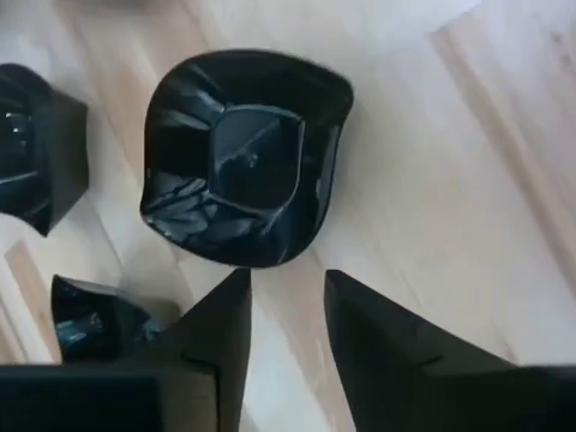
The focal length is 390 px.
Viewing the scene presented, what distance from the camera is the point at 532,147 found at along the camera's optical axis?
0.133 metres

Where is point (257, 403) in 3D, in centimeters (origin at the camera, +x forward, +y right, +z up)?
(20.6, -1.7, -10.0)

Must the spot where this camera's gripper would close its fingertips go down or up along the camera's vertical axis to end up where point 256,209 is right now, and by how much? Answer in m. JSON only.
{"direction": "up", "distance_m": 0.021}

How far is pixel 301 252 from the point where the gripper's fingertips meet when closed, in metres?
0.068

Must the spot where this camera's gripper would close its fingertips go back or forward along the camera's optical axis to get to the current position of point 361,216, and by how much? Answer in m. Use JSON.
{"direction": "forward", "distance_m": 0.052}

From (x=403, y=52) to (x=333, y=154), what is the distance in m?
0.044

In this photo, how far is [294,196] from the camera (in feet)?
0.495

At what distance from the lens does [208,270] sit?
0.668 feet

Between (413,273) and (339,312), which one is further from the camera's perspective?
(413,273)

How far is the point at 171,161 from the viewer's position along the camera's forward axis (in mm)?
159

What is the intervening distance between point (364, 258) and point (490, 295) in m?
0.046

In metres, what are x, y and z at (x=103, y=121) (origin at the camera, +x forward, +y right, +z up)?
(0.217, -0.107, 0.055)

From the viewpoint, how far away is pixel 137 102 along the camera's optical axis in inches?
8.01

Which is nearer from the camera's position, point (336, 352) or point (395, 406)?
point (395, 406)

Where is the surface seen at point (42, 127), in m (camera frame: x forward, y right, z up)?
(0.198, -0.133, 0.048)

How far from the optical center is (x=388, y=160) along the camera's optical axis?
0.503 feet

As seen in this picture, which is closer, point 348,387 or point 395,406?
point 395,406

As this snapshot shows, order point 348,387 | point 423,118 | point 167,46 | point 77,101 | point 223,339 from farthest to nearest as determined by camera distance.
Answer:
point 77,101 > point 167,46 > point 423,118 > point 348,387 > point 223,339

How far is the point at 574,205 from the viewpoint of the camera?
131mm

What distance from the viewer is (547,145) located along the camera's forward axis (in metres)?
0.131

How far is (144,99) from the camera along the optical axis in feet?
0.659

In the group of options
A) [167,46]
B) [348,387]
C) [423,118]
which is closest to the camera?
[348,387]

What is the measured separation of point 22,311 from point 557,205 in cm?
36.2

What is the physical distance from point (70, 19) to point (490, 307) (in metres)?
0.257

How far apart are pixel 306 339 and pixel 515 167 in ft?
0.364

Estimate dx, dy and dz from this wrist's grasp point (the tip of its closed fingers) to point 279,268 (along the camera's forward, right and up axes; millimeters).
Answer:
(75, -5, -6)

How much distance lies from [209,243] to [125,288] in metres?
0.105
